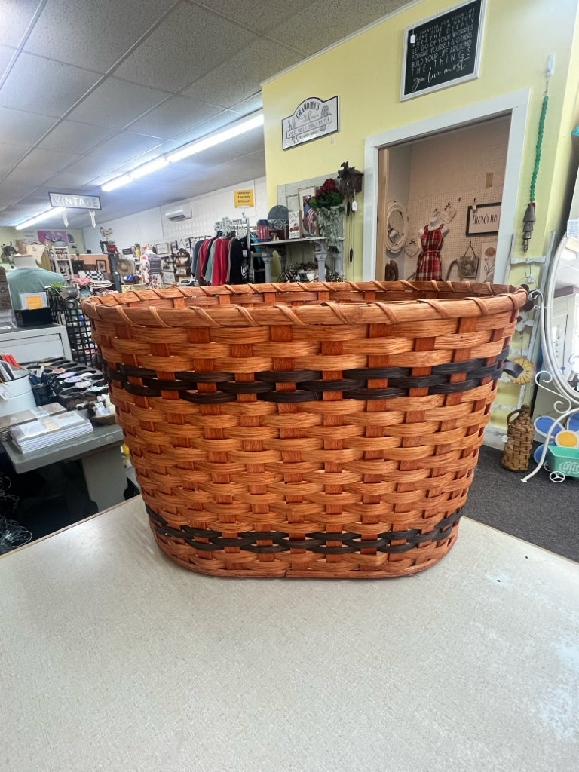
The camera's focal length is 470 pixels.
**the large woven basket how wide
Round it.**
40 cm

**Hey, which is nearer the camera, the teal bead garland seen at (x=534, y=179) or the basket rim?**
the basket rim

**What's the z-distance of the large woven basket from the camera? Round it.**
50 cm

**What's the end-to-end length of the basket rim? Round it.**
48 cm

